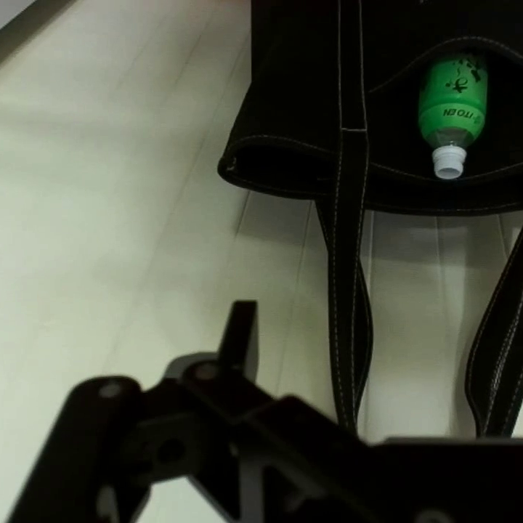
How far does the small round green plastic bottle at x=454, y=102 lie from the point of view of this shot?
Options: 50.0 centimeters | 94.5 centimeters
50.0 centimeters
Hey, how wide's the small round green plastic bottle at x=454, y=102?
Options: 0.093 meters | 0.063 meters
0.063 meters
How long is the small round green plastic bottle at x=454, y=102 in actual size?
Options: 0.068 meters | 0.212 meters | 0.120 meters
0.120 meters
